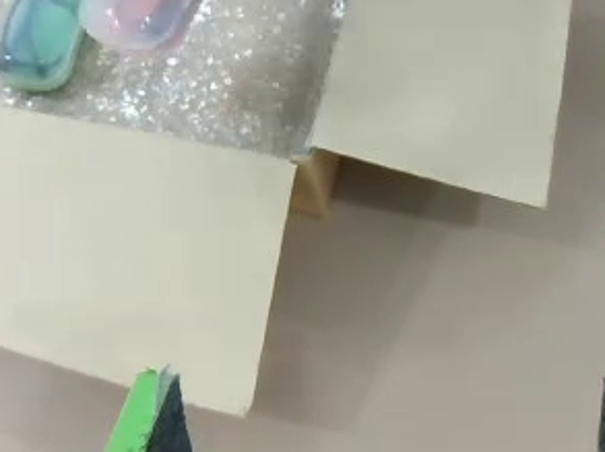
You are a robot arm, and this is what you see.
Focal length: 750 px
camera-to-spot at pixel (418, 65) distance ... 367 mm
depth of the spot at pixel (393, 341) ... 428 mm
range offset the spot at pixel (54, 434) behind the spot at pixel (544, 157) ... 77 mm
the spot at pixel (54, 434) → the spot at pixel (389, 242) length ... 239 mm
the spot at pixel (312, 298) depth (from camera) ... 442 mm
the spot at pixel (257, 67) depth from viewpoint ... 483 mm
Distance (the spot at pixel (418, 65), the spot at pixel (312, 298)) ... 154 mm
